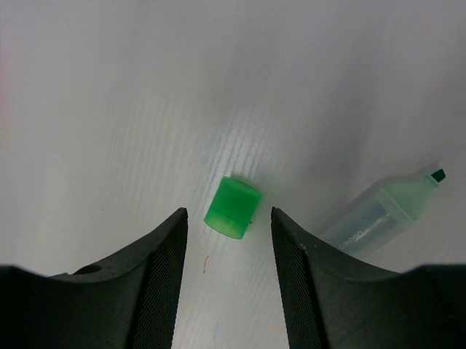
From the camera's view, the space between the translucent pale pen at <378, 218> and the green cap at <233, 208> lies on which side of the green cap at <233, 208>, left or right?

right

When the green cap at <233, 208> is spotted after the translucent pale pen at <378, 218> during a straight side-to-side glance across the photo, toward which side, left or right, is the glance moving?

left

